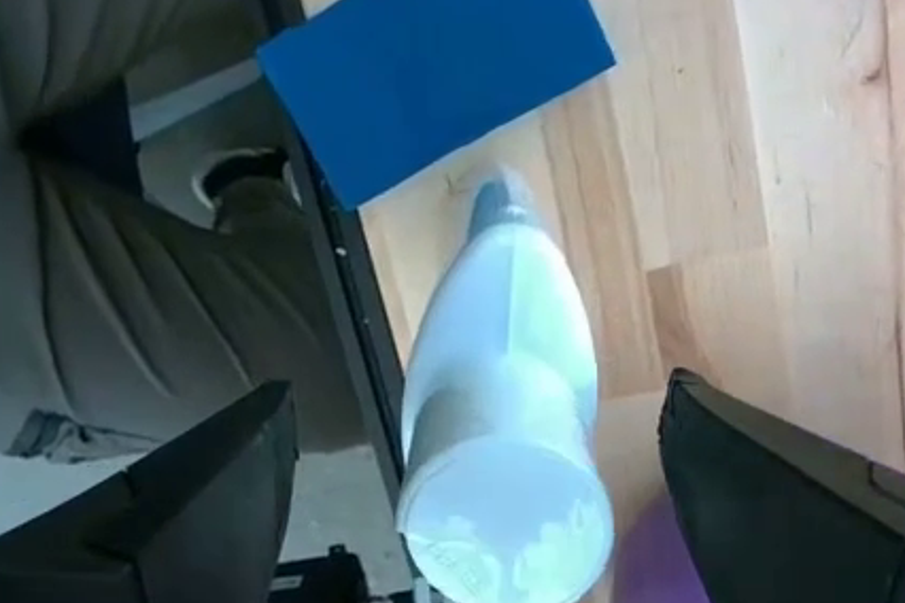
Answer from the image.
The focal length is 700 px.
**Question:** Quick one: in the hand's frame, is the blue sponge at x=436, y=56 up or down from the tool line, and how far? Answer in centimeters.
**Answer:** up: 5.1 centimeters

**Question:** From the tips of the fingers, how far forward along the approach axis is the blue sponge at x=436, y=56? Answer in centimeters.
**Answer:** 14.6 centimeters

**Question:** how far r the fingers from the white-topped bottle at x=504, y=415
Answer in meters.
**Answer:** 0.020 meters

